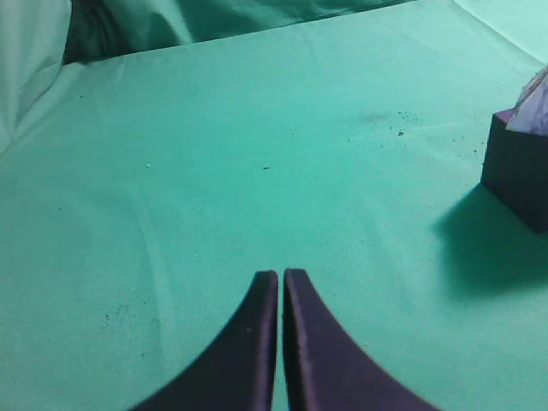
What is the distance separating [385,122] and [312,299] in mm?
343

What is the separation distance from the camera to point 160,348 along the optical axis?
265 mm

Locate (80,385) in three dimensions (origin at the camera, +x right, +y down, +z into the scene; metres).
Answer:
(-0.116, 0.117, 0.255)

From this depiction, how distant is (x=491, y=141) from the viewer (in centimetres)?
29.6

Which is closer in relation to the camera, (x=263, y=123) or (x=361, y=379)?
(x=361, y=379)

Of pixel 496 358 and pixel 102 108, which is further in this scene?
pixel 102 108

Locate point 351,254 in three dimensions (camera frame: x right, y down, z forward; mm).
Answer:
(54, 44, 294)

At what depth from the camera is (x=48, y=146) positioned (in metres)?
0.47

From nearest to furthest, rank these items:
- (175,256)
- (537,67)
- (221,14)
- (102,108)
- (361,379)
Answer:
(361,379) < (175,256) < (537,67) < (102,108) < (221,14)

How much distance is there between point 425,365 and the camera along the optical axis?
229mm

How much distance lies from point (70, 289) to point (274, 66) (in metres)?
0.36

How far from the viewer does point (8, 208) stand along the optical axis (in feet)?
1.31

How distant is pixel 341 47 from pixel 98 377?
46.3 centimetres

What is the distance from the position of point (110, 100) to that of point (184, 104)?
4.25 inches

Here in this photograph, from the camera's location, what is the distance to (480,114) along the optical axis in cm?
39.6

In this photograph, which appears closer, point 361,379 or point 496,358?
point 361,379

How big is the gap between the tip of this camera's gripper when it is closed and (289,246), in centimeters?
19.1

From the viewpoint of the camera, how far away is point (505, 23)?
0.53 meters

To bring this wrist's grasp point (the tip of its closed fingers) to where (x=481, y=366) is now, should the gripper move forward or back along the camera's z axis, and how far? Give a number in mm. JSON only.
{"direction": "forward", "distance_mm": 103}

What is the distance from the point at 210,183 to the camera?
1.261 ft

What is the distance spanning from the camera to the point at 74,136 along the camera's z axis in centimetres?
48.5

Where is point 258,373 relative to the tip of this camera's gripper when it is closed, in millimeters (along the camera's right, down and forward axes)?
(-5, -2, -51)

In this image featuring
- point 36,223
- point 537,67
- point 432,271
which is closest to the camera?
point 432,271

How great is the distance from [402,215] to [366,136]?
0.11m

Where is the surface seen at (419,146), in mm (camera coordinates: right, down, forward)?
(128, -39, 373)

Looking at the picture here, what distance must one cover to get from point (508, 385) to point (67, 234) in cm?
33.4

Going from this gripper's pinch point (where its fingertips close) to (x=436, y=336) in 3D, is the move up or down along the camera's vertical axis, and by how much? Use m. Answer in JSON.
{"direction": "down", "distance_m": 0.050}
